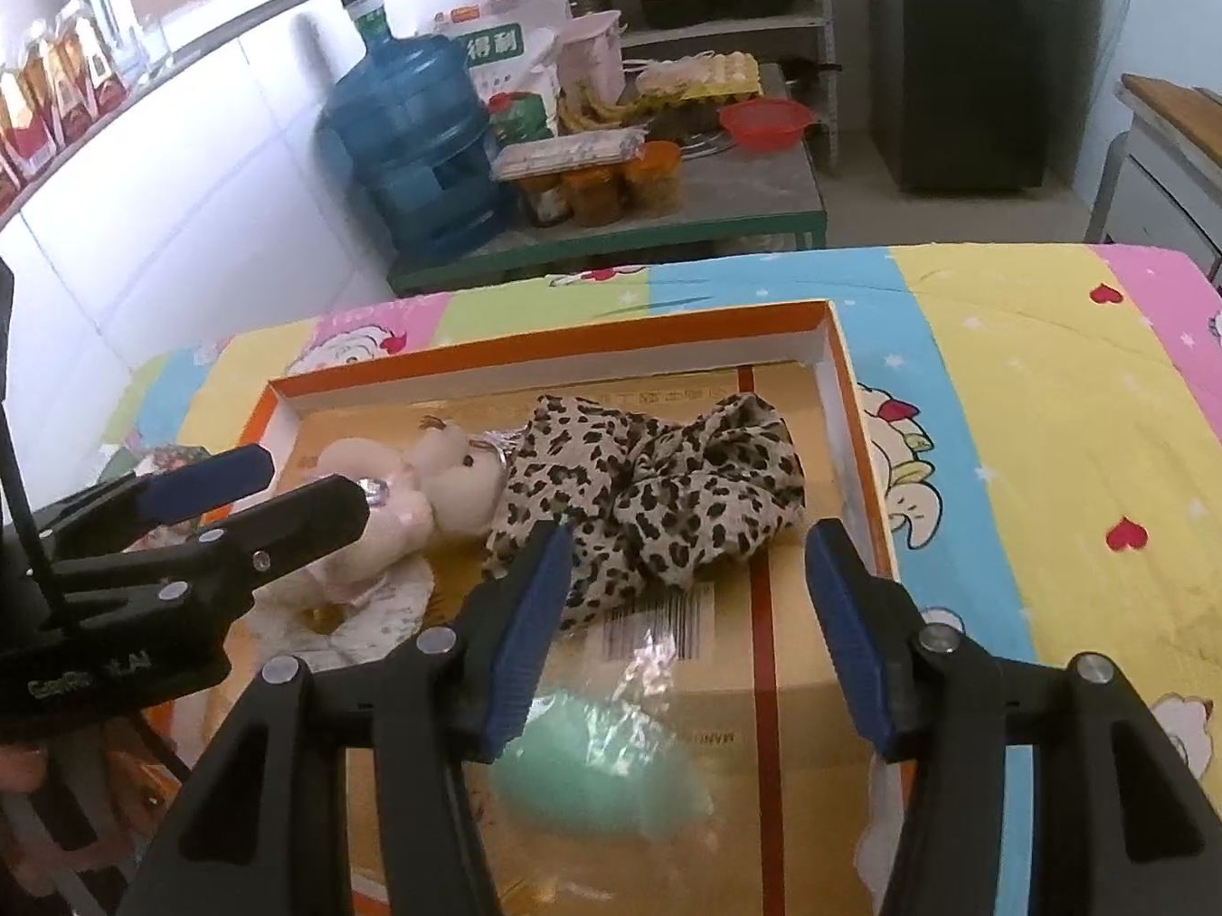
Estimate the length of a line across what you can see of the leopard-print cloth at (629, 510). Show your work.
True size ≈ 9.9 cm
Endpoints: (496, 511), (803, 509)
Size in pixels = √((803 − 496)² + (511 − 509)²) = 307 px
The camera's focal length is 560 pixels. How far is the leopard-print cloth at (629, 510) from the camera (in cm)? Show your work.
Distance = focal length × true size ÷ size in pixels = 560 × 9.9 ÷ 307 = 18.1 cm
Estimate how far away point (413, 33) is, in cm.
96.7
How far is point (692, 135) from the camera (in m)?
1.051
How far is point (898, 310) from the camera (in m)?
0.251
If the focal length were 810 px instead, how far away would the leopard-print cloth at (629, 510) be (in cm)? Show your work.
Distance = focal length × true size ÷ size in pixels = 810 × 9.9 ÷ 307 = 26.1 cm
